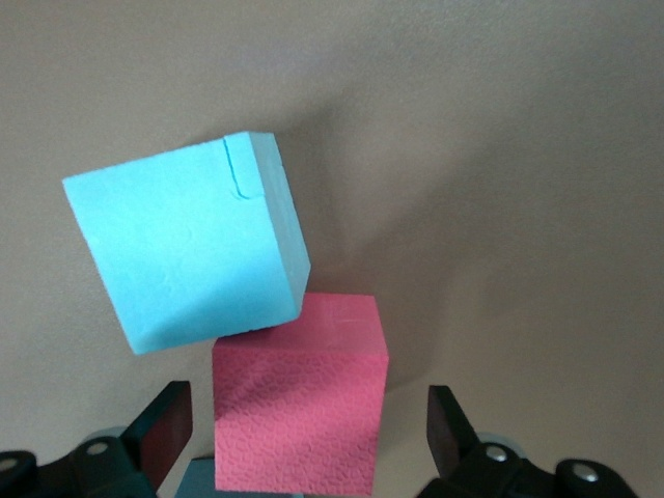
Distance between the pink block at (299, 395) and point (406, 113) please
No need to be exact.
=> 12 cm
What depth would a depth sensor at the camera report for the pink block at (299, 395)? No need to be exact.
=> 14 cm
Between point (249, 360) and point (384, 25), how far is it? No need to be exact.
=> 14 cm
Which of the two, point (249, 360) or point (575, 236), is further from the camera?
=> Point (575, 236)
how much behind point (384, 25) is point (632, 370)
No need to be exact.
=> 4 cm
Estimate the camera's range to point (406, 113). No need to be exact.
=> 17 cm
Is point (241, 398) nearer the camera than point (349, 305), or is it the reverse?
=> Point (241, 398)
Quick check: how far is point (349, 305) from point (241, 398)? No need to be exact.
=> 6 cm
